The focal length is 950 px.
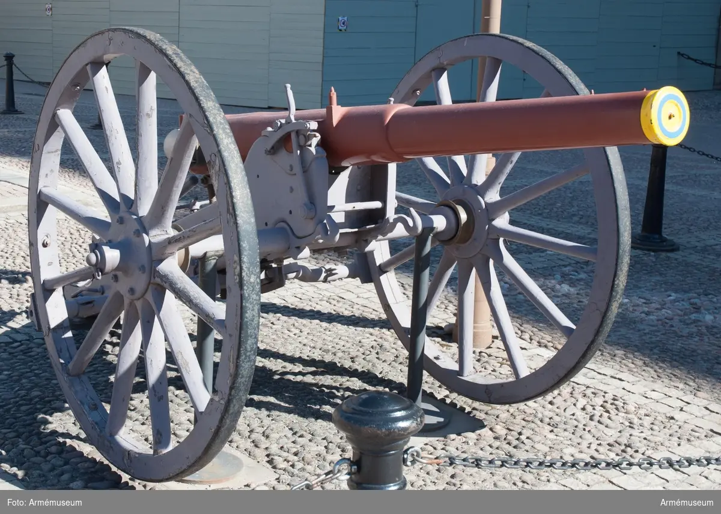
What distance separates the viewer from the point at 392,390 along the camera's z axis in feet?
13.8

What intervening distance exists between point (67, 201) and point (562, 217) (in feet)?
16.9

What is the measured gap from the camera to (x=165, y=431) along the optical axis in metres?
3.05

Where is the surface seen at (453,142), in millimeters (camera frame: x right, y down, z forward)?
(306, -378, 3123)

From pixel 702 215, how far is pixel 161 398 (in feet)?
21.0

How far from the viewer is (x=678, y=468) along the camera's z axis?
3.54 metres

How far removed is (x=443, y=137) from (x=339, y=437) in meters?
1.26

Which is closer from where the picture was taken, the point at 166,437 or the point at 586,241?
the point at 166,437

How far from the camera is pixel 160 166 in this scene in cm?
954

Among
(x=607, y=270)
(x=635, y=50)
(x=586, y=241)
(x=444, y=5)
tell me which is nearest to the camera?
(x=607, y=270)

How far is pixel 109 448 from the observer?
322 cm

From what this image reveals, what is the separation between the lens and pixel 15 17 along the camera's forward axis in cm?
1906

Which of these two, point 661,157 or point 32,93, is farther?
point 32,93

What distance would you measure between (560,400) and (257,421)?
134cm

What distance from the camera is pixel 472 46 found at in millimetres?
4090

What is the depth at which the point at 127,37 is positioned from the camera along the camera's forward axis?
305 cm

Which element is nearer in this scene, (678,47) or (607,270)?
(607,270)

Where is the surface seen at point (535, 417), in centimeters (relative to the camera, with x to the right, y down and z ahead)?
(74, 67, 398)

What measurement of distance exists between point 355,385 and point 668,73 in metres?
16.9

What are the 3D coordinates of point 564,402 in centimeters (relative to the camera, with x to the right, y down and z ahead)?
(89, 64, 415)

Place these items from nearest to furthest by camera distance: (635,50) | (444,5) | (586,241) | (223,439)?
1. (223,439)
2. (586,241)
3. (444,5)
4. (635,50)

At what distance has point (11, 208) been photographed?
7.39m

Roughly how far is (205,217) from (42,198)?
26.9 inches
